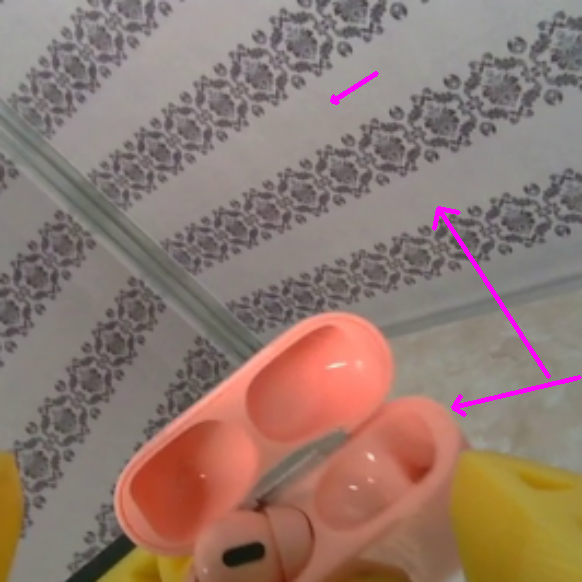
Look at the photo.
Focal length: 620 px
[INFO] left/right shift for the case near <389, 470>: 2.8 cm right.
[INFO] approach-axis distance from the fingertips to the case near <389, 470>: 1.3 cm.
